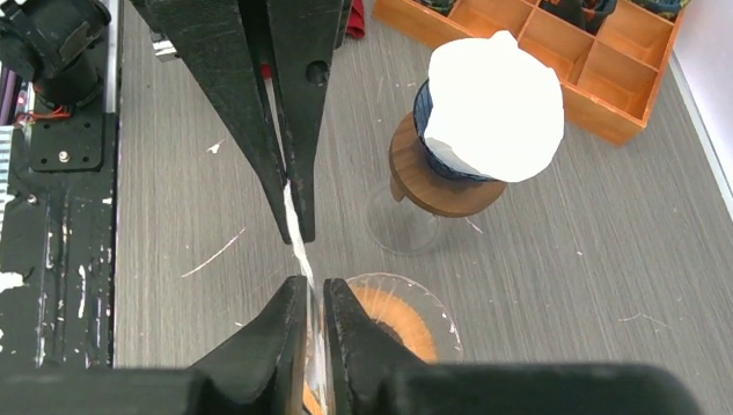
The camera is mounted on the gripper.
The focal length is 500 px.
<question>Check the photo: how much farther is the point at (x=666, y=155) than the point at (x=129, y=231)?</question>
<answer>17.5 cm.</answer>
<question>Distance of the point at (x=666, y=155) relative to the point at (x=82, y=261)?</question>
<answer>68.2 cm.</answer>
<question>What's the straight distance from the point at (x=457, y=71) over to the point at (x=169, y=26)?</question>
<answer>25.1 cm.</answer>
<question>The point at (x=82, y=261) vs the point at (x=350, y=160), which is nearer the lens?</question>
<answer>The point at (x=82, y=261).</answer>
<question>Taking depth into account, what's the distance between the point at (x=390, y=99) and the point at (x=350, y=160)?</question>
<answer>9.8 cm.</answer>
<question>Depth order question: does the point at (x=390, y=99) come after the point at (x=457, y=71) going away from the camera? (Y/N)</question>
<answer>Y.</answer>
<question>Give me the depth of the point at (x=169, y=26).</question>
<answer>12.9 cm.</answer>
